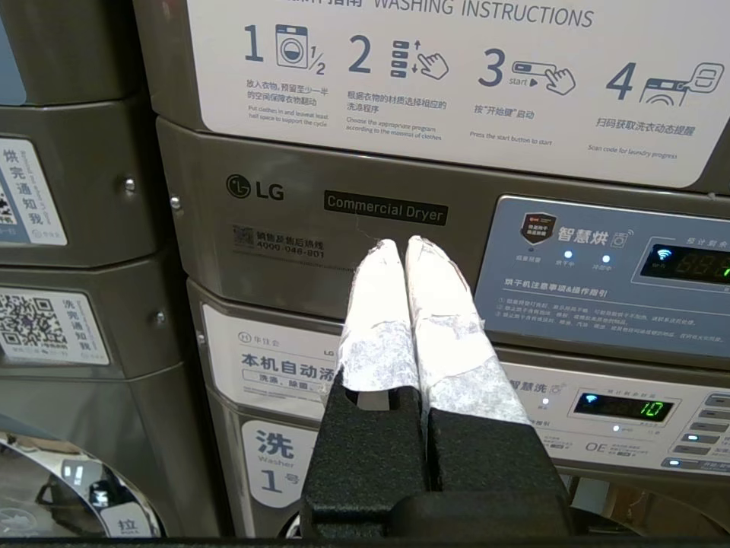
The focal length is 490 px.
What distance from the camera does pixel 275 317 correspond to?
0.380 meters

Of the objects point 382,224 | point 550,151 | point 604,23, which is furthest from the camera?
point 382,224

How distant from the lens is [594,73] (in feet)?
0.811

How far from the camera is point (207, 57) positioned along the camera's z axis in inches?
10.70

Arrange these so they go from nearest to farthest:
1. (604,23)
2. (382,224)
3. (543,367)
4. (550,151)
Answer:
1. (604,23)
2. (550,151)
3. (382,224)
4. (543,367)

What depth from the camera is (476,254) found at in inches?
12.52

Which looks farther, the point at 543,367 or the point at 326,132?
the point at 543,367

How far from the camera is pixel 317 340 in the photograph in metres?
0.387

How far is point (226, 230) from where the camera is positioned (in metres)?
0.339

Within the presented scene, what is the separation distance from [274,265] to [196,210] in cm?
6.5

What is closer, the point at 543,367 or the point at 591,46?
the point at 591,46

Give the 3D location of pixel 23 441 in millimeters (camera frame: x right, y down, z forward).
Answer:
(-381, 187, 546)

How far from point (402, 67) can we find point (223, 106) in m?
0.106

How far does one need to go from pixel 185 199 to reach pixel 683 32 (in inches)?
11.98

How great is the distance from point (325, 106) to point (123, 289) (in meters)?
0.260

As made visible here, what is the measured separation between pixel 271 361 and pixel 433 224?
0.616 ft

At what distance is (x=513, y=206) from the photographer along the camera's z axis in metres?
0.294

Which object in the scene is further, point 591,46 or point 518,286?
point 518,286

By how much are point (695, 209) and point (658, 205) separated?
0.070 ft

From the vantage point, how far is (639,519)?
497 mm

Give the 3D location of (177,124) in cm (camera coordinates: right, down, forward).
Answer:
(-11.8, -9.4, 31.0)

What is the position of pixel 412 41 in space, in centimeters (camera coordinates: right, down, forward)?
(2.4, -11.7, 25.0)

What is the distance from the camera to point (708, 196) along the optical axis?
0.276m
